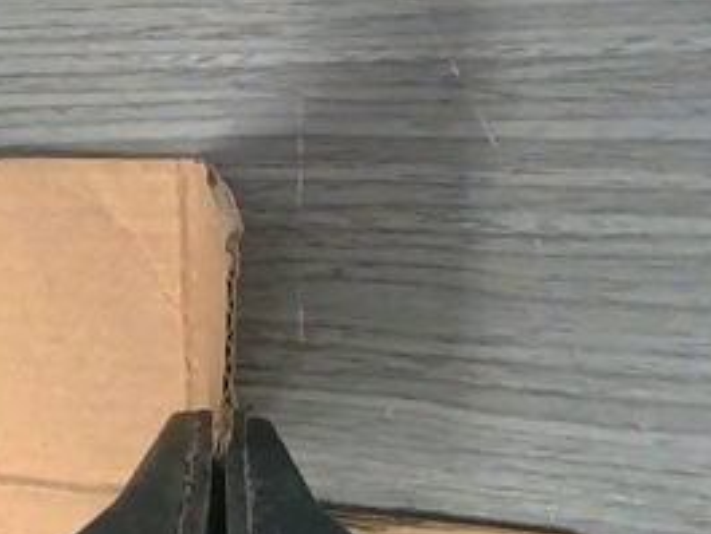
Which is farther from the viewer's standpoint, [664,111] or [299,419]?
[299,419]

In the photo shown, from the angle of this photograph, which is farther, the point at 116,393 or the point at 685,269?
the point at 116,393

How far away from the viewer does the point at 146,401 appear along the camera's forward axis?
0.183 meters

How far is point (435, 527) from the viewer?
177 mm

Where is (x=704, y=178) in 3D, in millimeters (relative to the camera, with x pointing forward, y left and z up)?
(159, -50, 13)

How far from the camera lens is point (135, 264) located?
17.8cm

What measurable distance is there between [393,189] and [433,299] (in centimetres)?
1.9

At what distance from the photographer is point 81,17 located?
0.564 feet

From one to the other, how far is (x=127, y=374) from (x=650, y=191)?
0.091 metres

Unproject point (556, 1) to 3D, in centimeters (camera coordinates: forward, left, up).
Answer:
(15.8, -2.9, 3.8)

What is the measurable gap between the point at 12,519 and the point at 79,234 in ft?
0.190

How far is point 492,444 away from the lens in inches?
6.81

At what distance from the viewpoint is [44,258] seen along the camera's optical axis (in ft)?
0.595

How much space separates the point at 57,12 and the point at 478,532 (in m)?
0.111

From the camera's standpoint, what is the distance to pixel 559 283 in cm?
16.6

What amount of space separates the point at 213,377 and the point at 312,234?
0.101 feet

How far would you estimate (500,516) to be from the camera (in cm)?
17.5

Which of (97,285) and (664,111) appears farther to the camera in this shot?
(97,285)

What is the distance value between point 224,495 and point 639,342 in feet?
0.259

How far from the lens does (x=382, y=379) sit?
0.174 metres

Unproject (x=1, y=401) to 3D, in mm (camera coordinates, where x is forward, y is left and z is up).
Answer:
(188, 65, -25)
